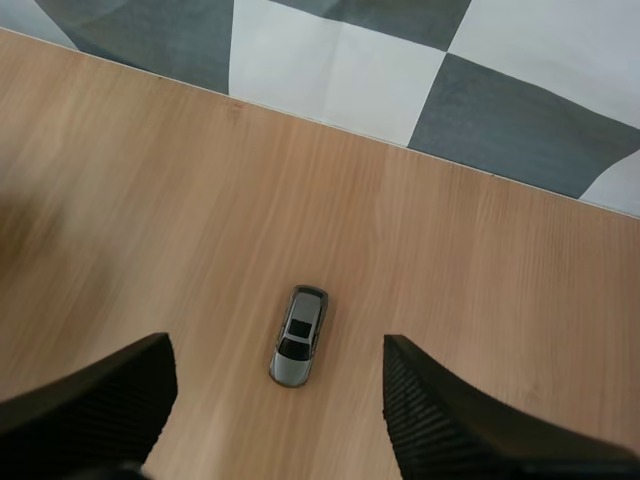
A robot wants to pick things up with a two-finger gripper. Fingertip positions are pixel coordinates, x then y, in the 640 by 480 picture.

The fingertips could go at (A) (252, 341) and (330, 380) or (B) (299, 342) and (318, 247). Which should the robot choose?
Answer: A

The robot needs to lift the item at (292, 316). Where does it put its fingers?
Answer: [[264, 326], [332, 344]]

